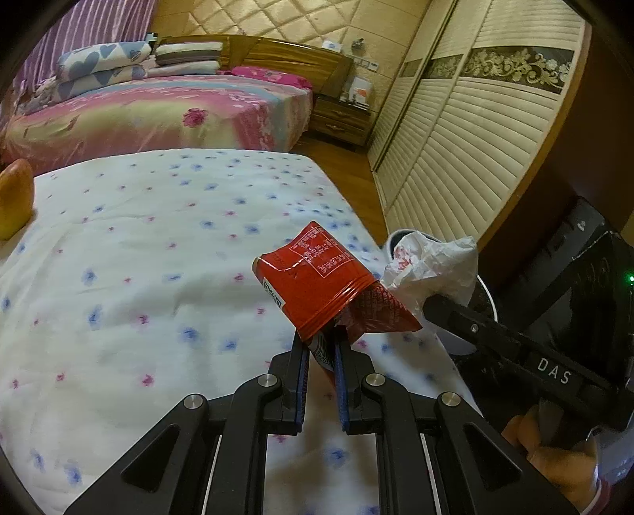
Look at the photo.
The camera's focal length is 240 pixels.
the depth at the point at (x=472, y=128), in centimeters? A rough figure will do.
72 centimeters

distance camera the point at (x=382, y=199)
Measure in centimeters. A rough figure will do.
149 centimeters

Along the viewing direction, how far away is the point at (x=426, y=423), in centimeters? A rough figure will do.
6 centimeters

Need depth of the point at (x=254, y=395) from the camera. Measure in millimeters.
66 millimeters

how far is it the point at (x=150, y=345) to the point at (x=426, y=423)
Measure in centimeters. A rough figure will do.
15 centimeters

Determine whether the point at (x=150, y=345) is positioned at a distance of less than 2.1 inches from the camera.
nope

